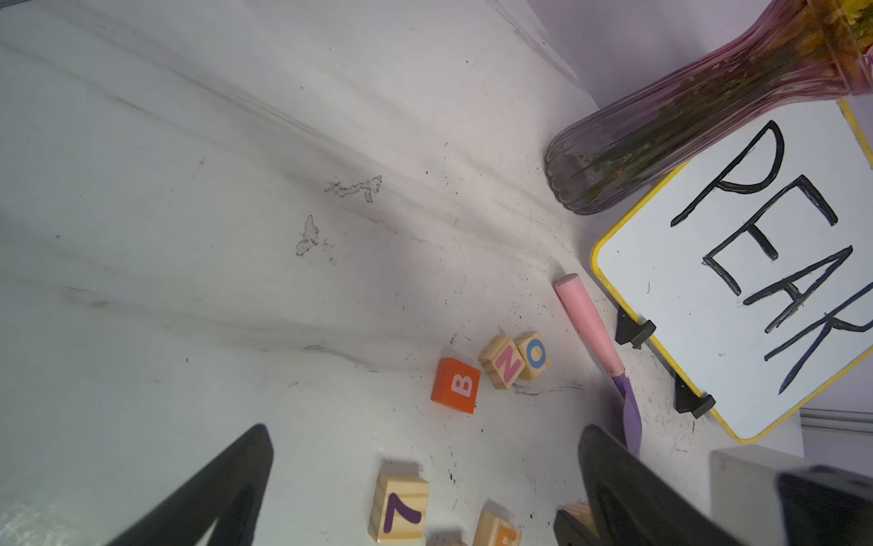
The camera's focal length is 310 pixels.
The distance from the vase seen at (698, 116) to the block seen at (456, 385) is 0.295 m.
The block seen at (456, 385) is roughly 0.032 m across.
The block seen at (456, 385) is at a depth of 0.219 m.
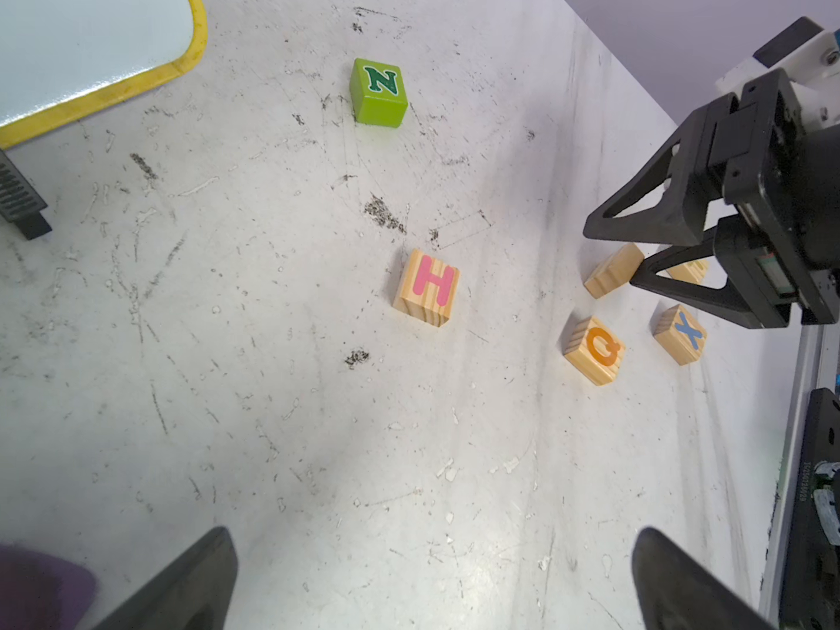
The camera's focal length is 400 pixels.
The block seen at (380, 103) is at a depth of 0.238 m.
